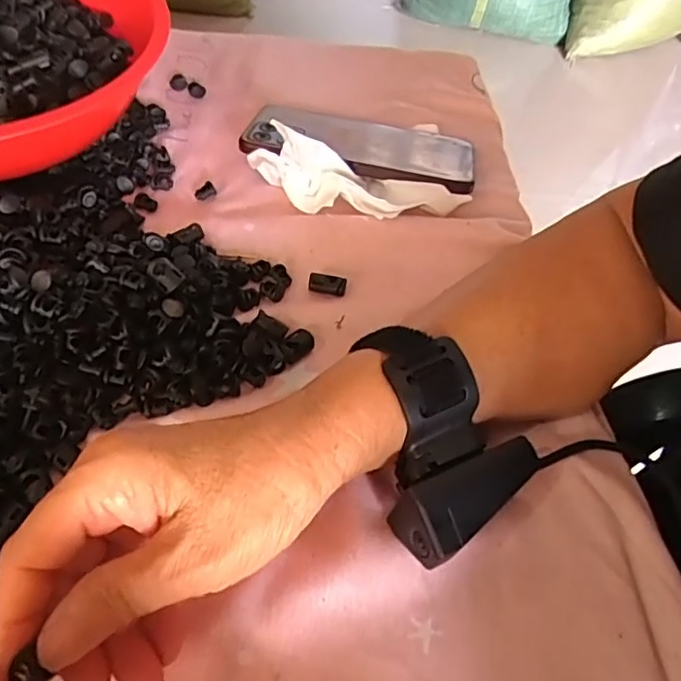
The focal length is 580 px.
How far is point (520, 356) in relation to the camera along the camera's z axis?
272 millimetres

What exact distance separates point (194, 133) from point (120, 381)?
0.22 meters

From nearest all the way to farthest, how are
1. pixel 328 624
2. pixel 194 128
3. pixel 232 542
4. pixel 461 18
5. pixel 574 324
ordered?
pixel 232 542, pixel 328 624, pixel 574 324, pixel 194 128, pixel 461 18

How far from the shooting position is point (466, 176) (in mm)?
408

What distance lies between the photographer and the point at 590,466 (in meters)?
0.30

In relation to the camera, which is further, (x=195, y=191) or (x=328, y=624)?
(x=195, y=191)

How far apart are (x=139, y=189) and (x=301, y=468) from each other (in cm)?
25.2

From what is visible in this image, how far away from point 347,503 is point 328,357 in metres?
0.09

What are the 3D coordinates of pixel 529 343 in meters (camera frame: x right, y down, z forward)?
(0.088, 0.001, 0.272)

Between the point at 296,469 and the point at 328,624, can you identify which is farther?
the point at 328,624

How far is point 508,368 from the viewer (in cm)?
27.2

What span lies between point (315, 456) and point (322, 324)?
4.93 inches

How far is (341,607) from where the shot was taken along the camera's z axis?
24.9 cm

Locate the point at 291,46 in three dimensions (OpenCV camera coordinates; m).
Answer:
(-0.044, -0.263, 0.504)

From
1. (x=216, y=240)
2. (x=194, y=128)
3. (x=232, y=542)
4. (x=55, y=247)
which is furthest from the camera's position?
(x=194, y=128)

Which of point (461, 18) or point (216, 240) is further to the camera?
point (461, 18)

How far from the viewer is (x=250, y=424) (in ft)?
0.72

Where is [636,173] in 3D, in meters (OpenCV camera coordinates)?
(0.927, -0.526, 1.804)

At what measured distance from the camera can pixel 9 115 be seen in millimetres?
316

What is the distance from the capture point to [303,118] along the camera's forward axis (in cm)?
42.4

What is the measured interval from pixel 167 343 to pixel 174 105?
0.23m

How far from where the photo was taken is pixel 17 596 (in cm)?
19.2

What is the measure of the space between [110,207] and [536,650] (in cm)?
33.2
